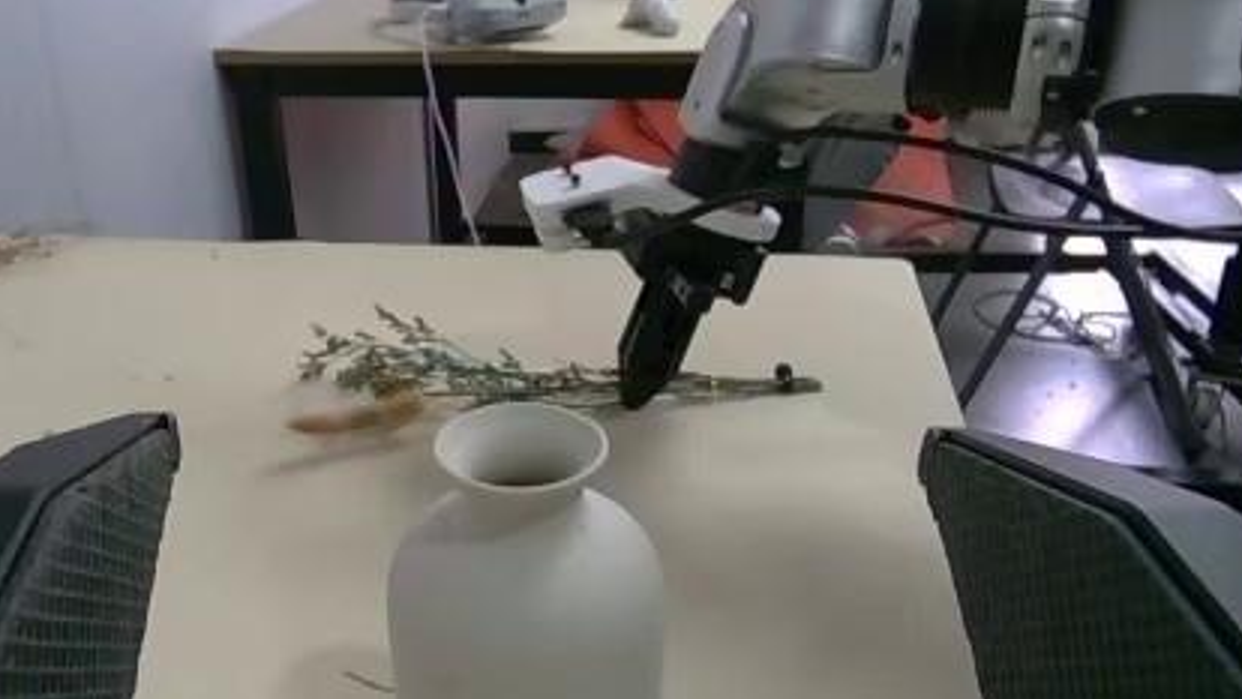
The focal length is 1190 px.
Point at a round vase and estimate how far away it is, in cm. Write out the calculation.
Position in the image: (526, 589)
Endpoints: (394, 663), (661, 663)
Span in the image = 661 - 394 = 267 px
Real span ≈ 6.9 cm
Distance from the camera = focal length · real span / span in the image = 1190 · 6.9 / 267 = 30.8 cm
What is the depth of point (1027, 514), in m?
0.09
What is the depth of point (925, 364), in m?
0.61
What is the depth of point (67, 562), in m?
0.08
